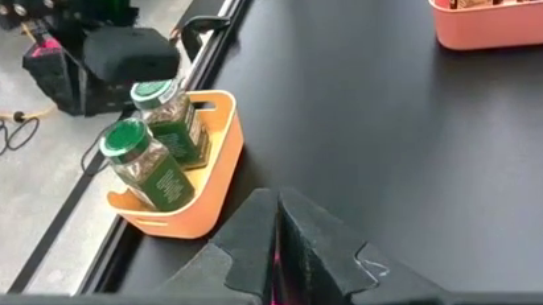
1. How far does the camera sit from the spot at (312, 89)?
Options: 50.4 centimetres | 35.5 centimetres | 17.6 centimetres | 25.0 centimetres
50.4 centimetres
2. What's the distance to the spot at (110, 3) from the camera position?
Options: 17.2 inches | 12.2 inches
12.2 inches
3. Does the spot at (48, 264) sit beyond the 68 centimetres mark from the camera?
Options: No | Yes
Yes
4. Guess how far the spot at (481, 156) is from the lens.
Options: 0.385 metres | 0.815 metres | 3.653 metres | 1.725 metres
0.385 metres
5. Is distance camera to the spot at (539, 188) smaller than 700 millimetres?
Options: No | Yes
Yes
